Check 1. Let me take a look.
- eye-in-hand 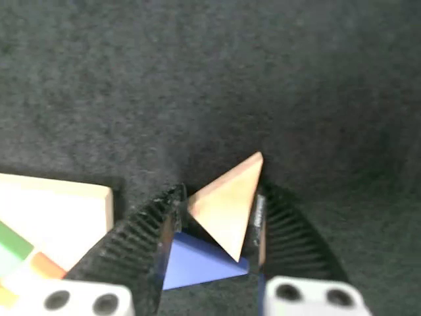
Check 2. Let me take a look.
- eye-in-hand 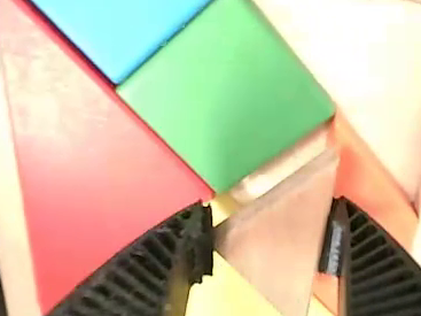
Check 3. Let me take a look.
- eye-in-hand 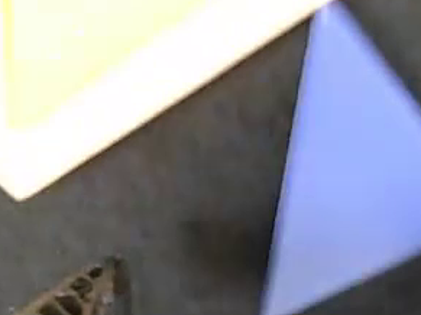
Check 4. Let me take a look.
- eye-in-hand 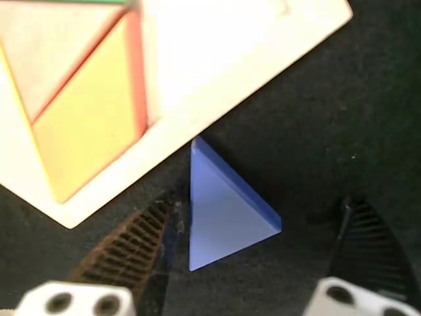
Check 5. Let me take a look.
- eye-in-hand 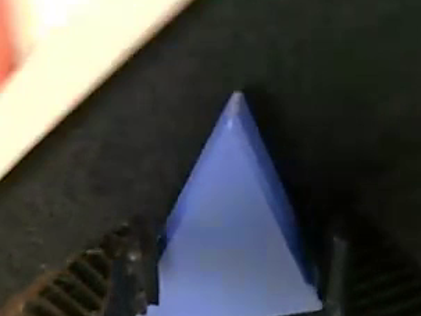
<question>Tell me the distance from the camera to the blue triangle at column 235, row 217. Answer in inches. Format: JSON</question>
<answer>{"estimate_in": 4.5}</answer>
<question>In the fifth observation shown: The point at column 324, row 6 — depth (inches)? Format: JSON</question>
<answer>{"estimate_in": 3.8}</answer>
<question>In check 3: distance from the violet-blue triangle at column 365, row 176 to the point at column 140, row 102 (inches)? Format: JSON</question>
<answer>{"estimate_in": 1.7}</answer>
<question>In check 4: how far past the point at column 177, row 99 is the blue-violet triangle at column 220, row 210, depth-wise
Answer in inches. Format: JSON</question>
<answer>{"estimate_in": 0.8}</answer>
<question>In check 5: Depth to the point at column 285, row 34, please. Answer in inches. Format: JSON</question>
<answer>{"estimate_in": 3.9}</answer>
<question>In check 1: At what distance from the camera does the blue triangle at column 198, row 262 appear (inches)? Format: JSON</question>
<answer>{"estimate_in": 5.0}</answer>
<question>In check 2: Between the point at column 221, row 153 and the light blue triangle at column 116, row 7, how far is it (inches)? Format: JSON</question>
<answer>{"estimate_in": 1.7}</answer>
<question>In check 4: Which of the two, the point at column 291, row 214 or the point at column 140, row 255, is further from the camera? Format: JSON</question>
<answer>{"estimate": "point at column 291, row 214"}</answer>
